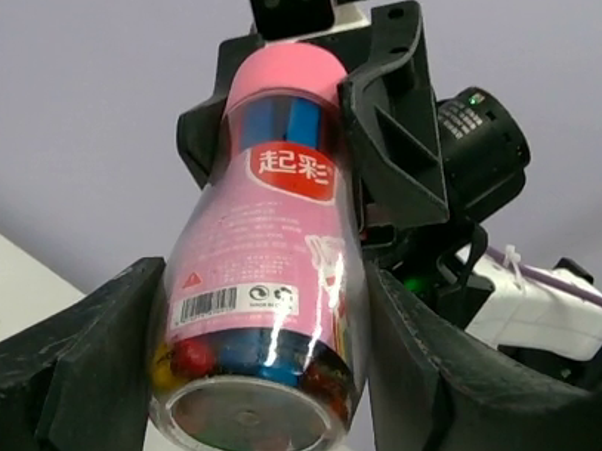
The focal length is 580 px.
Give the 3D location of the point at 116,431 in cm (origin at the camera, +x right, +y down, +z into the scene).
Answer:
(-3.4, 3.8, 10.7)

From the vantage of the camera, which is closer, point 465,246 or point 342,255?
point 342,255

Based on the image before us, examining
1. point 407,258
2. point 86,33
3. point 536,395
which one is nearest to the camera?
point 536,395

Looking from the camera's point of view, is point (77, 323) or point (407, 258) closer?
point (77, 323)

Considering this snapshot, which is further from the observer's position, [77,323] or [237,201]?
[237,201]

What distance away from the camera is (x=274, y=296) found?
113 mm

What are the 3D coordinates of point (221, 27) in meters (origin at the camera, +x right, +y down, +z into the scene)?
(-0.105, -0.260, 0.754)

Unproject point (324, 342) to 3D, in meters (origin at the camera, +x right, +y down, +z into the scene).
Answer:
(0.004, 0.022, 0.111)

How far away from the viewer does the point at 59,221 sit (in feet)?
2.816

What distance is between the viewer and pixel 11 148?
84.1 cm

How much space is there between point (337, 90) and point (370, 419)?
78.6 centimetres

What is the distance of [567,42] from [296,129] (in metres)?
0.664

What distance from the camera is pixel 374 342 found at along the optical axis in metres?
0.124

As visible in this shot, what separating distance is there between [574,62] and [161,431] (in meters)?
0.732

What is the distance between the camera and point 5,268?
0.775 m

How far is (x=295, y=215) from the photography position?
0.132 meters

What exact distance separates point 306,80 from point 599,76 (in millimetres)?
660

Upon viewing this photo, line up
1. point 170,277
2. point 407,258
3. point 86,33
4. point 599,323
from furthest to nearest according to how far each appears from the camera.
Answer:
1. point 86,33
2. point 599,323
3. point 407,258
4. point 170,277

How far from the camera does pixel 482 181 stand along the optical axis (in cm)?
31.7

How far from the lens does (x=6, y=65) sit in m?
0.808

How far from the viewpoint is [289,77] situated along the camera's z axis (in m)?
0.173

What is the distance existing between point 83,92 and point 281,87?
0.715 meters

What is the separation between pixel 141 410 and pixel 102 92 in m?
0.751
